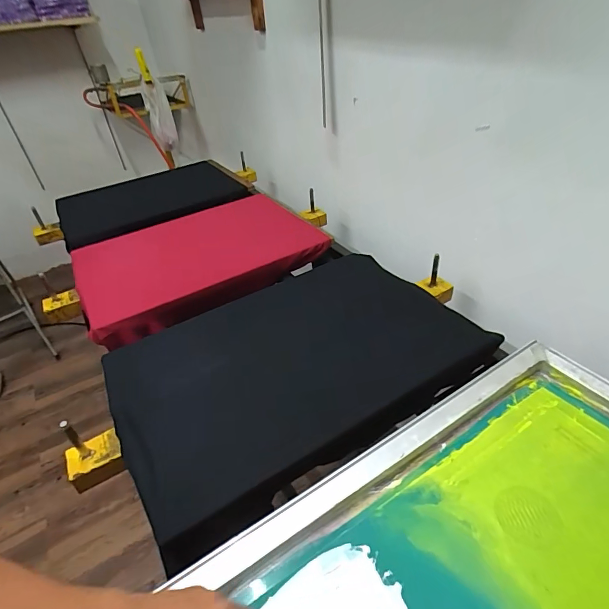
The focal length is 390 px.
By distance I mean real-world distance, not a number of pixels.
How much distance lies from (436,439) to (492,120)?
95.2 cm

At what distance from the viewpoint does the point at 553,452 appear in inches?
20.80

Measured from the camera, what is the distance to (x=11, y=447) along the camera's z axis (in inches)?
64.39

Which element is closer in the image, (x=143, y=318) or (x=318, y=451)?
(x=318, y=451)

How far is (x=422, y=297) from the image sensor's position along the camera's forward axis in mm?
822

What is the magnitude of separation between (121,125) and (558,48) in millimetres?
2107

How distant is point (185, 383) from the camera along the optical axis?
2.319 feet

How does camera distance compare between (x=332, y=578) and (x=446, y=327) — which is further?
(x=446, y=327)

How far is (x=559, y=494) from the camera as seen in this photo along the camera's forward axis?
1.577 ft

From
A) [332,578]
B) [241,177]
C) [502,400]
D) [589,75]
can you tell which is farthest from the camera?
[241,177]

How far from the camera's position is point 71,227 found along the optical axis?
1.288 metres

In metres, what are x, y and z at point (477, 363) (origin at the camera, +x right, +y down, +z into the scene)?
(0.292, 0.099, 0.665)

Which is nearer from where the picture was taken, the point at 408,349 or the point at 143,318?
the point at 408,349

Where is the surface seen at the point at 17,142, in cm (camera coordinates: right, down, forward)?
(-160.2, -90.5, 219.8)

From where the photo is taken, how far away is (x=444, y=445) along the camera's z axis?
54.3 cm

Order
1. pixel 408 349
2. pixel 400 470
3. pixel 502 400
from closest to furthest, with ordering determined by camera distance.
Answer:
pixel 400 470 < pixel 502 400 < pixel 408 349

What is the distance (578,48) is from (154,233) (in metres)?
1.188

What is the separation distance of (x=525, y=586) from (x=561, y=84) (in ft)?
3.709

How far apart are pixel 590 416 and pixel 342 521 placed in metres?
0.396

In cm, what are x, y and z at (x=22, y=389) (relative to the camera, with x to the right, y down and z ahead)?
(-132.9, 40.1, 185.7)

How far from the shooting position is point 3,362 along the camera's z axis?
1973 millimetres

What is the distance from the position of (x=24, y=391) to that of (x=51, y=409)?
0.203 m

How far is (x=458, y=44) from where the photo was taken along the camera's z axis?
0.921 meters
